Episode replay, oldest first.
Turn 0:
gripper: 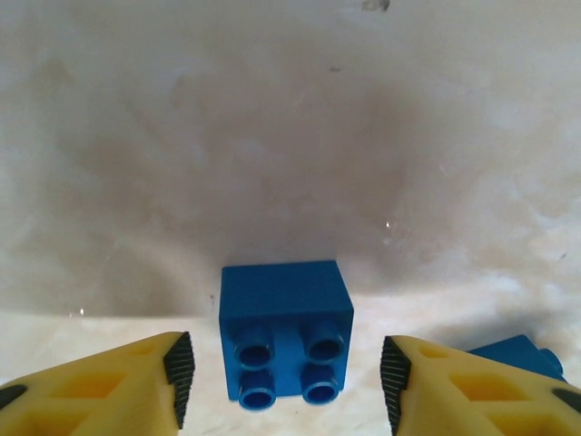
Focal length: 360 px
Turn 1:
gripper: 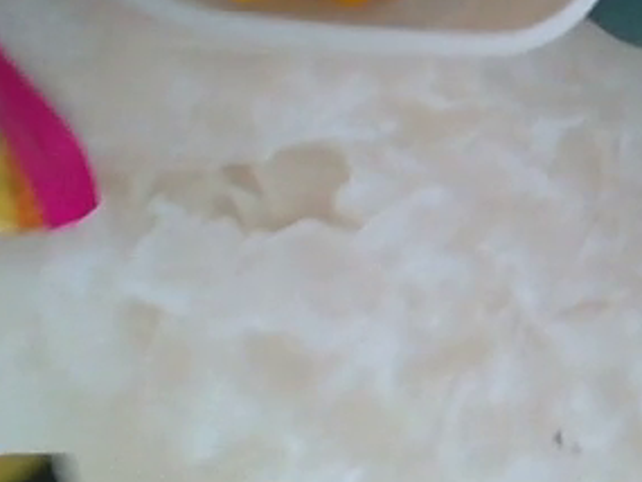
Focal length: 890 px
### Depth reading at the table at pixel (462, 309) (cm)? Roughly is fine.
about 29 cm

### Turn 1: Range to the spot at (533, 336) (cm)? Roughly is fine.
about 30 cm

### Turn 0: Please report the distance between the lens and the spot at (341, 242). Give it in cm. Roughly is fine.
about 10 cm

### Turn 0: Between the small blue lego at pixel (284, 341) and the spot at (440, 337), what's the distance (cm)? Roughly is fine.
about 6 cm

